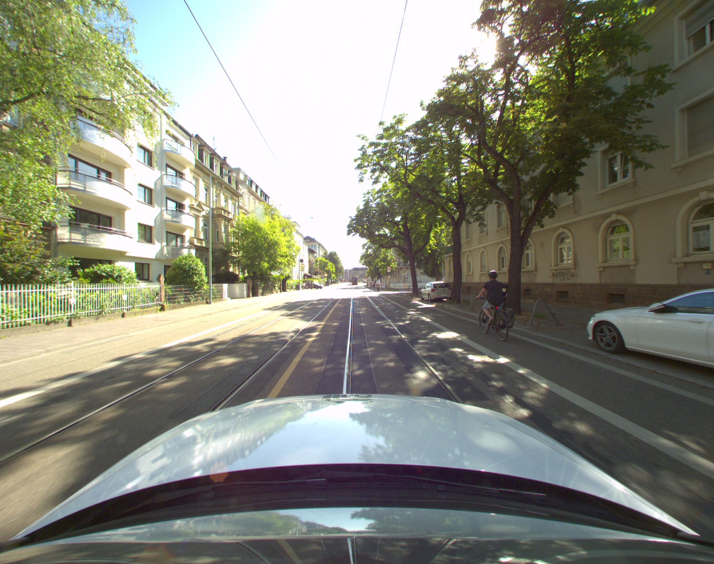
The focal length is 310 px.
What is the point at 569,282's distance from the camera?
15174 mm

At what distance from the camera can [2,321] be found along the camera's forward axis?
804cm

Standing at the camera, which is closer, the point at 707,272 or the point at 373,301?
the point at 707,272

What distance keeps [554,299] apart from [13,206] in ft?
74.5

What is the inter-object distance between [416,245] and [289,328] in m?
27.4

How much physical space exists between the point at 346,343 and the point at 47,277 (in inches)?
567

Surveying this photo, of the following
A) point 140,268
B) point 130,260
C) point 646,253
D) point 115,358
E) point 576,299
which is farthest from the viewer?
point 140,268

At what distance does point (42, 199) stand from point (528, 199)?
58.8ft

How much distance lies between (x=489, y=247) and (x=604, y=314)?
694 inches

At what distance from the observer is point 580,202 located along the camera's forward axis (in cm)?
1432

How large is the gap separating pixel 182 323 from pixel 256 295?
19.8 m

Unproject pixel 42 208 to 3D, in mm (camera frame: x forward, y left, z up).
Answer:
(10245, 11166, 2564)

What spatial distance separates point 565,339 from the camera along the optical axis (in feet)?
26.9

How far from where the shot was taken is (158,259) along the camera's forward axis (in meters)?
23.5

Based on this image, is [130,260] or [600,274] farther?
[130,260]

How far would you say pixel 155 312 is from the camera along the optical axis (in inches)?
578

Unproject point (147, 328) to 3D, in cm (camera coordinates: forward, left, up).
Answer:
(1020, 726, -158)

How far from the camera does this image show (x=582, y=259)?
46.8 ft

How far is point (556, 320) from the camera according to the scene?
1100cm

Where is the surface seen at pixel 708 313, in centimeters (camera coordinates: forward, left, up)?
(511, -554, -50)

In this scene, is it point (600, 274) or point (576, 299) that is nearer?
point (600, 274)

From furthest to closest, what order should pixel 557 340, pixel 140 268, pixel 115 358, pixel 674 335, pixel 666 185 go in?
pixel 140 268 → pixel 666 185 → pixel 557 340 → pixel 115 358 → pixel 674 335

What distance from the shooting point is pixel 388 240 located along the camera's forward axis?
3056 centimetres
